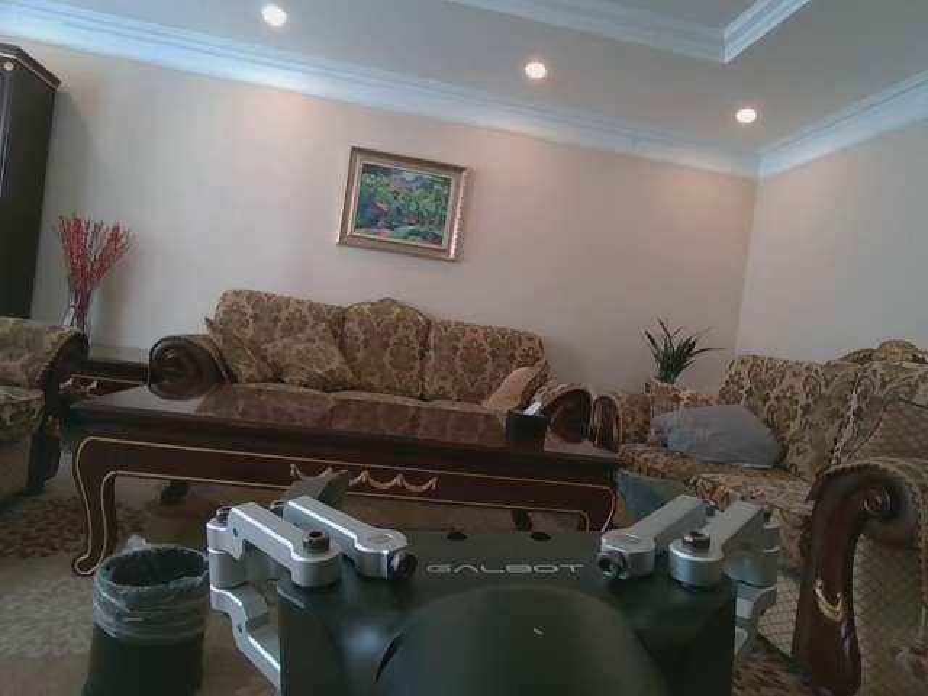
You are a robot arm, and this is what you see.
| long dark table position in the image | 350,437 |
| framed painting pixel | 402,203 |
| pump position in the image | No pump in this image |
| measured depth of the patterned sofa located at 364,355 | 11.4 feet |
